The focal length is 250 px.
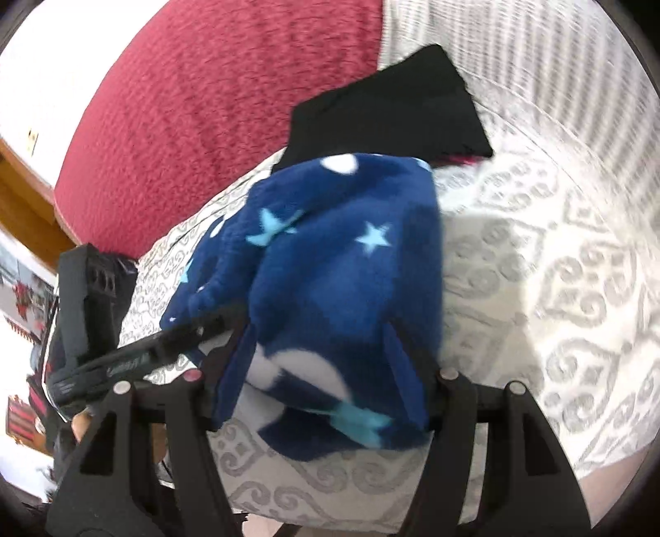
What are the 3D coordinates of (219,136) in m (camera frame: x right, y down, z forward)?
(-0.212, -0.266, 0.439)

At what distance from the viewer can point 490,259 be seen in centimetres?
16.2

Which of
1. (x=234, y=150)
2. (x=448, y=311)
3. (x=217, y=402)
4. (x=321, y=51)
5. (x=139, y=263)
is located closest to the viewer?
(x=217, y=402)

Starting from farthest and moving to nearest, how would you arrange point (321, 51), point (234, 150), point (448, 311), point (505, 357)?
point (234, 150)
point (321, 51)
point (448, 311)
point (505, 357)

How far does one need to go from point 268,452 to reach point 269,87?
1.729 feet

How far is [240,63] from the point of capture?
12.98 inches

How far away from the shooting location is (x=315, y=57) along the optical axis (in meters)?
0.329

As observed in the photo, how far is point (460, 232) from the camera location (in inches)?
7.63

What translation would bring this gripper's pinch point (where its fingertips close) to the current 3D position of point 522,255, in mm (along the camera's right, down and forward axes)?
(147, -45, 13)

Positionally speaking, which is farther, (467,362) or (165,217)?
(165,217)

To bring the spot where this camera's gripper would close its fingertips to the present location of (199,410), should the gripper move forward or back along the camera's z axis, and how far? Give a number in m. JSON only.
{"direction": "back", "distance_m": 0.067}

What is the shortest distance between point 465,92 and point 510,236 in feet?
0.653

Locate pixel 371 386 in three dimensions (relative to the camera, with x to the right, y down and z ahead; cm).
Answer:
(2.6, 6.4, 12.2)

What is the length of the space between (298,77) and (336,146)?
188 mm

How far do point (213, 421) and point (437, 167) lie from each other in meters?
0.296

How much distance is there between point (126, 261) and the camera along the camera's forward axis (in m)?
0.669

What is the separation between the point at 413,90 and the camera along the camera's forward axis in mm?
261

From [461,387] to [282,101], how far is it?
1.612 feet

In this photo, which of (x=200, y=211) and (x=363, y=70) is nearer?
(x=363, y=70)

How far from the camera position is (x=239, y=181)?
505mm

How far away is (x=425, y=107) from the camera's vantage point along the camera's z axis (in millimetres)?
243

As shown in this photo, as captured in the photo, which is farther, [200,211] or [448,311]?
[200,211]

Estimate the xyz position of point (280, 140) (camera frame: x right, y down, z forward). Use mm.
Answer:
(-84, -249, 451)

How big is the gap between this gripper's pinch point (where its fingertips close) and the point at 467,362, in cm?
9.6

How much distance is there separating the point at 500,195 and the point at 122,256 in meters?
0.988

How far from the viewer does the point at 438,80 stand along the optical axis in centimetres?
23.8

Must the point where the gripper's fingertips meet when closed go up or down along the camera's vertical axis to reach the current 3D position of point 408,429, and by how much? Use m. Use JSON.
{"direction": "down", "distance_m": 0.057}
